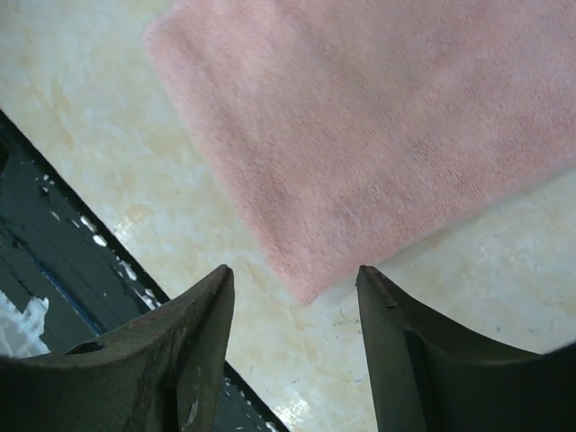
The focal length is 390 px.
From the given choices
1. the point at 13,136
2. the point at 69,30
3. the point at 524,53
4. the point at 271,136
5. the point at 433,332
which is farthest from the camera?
the point at 13,136

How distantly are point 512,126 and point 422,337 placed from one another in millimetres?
156

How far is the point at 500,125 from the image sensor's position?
7.49 inches

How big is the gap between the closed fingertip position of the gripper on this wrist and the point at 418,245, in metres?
0.10

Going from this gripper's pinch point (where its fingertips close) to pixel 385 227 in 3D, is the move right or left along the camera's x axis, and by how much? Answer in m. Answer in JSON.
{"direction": "right", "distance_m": 0.052}

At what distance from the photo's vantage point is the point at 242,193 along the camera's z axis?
0.25 m

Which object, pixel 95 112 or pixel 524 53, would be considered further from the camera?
pixel 95 112

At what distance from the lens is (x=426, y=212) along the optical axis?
21.1 cm

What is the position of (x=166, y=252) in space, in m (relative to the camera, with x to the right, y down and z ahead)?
(-0.085, 0.026, 0.278)

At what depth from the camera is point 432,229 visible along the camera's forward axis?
212 mm

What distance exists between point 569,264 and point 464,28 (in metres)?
0.13

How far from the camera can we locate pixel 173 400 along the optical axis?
7.9 cm

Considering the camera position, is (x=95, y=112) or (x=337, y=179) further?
(x=95, y=112)

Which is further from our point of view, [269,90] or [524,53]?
[269,90]

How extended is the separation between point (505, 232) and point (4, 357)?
0.21m

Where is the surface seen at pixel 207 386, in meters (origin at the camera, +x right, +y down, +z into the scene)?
(-0.022, 0.047, 0.108)

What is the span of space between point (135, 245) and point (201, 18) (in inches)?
6.27

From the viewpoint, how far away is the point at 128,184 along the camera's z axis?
0.28 metres

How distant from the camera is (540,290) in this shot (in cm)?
19.9

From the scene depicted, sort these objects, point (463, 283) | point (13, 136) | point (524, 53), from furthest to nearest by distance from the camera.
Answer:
1. point (13, 136)
2. point (463, 283)
3. point (524, 53)

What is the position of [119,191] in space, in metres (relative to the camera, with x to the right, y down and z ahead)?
(-0.119, -0.018, 0.282)

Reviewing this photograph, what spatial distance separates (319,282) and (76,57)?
22.4 cm

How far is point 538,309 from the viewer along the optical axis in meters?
0.20

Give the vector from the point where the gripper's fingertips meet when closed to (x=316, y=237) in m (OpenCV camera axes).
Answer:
(0.014, -0.009, 0.088)

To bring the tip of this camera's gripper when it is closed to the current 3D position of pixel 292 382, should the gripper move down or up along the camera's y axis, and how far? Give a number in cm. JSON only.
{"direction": "down", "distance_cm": 9.2}

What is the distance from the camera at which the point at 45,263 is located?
1.036 ft
